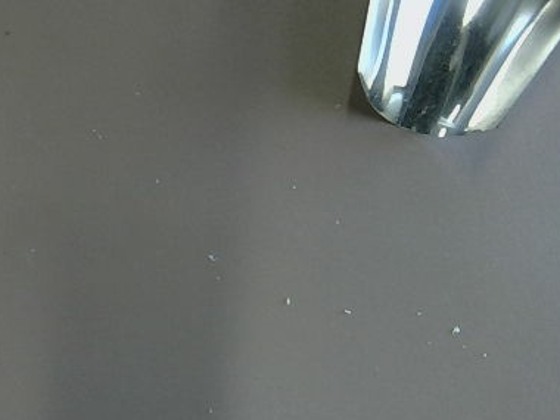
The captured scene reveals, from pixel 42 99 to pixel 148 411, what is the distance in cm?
16.4

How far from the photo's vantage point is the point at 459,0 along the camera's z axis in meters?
0.31

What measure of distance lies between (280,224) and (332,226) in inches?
0.98

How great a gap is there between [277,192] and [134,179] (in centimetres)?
7.1

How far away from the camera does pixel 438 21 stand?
312 mm

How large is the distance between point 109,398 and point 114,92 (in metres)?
0.15

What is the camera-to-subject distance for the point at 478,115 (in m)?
0.32

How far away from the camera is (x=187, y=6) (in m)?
0.33

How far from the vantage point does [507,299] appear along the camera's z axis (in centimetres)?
33.4

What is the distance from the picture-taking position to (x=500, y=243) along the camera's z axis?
1.093 feet

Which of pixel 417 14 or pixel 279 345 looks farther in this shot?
pixel 279 345

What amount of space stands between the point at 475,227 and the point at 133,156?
16.8cm

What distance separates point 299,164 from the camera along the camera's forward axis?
33.2cm

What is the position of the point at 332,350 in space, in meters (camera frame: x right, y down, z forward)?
(0.025, 0.068, 0.335)

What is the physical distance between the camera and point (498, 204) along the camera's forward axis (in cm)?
33.3

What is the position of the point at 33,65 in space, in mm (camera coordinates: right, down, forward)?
(-123, -72, 330)

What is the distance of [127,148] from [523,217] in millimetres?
193

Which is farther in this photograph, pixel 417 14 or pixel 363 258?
pixel 363 258

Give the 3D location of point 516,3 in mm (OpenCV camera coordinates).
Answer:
(104, -91, 307)

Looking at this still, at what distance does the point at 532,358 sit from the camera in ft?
1.10

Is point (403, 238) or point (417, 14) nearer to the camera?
point (417, 14)
